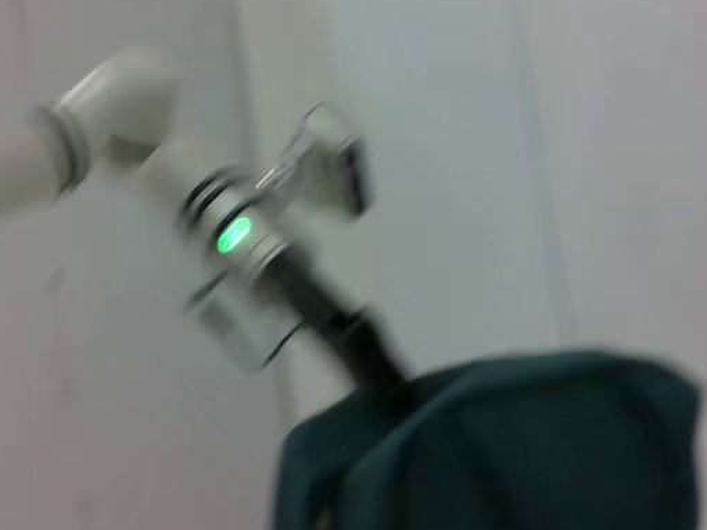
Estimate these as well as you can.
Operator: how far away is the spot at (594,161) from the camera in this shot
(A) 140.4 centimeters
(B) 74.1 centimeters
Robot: (B)
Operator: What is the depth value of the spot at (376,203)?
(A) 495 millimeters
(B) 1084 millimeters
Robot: (B)
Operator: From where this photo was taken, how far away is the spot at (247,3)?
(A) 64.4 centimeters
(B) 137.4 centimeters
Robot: (B)
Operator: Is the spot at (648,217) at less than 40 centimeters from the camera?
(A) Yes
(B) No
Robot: (B)
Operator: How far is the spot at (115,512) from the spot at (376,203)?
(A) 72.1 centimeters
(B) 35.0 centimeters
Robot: (A)
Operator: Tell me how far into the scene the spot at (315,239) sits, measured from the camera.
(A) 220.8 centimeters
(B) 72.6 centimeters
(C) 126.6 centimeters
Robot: (C)
